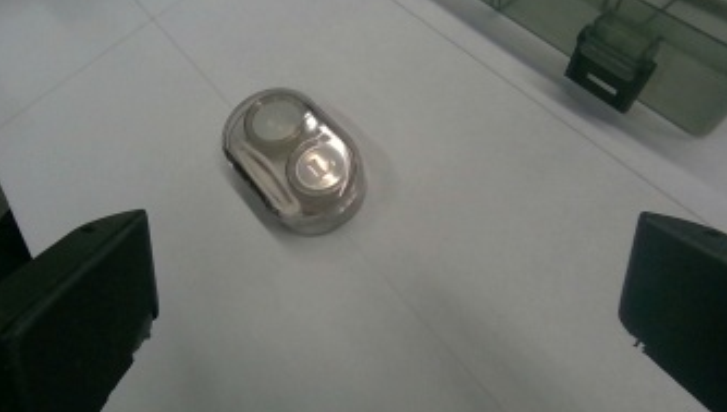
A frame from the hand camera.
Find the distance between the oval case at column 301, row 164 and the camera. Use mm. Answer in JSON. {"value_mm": 175}
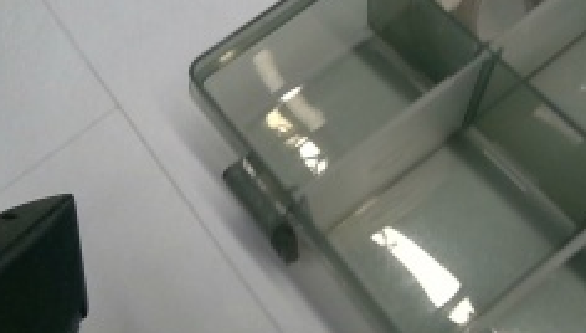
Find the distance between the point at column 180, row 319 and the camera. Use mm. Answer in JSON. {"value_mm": 164}
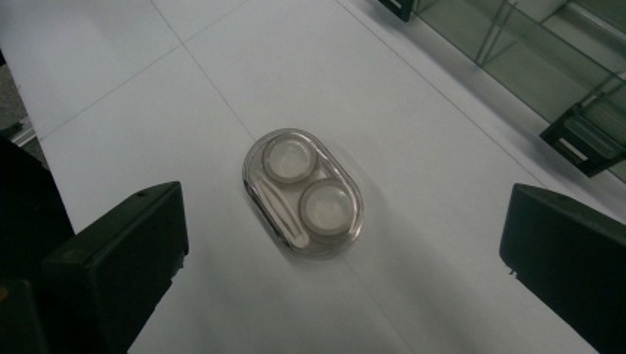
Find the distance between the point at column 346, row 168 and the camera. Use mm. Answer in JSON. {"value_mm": 161}
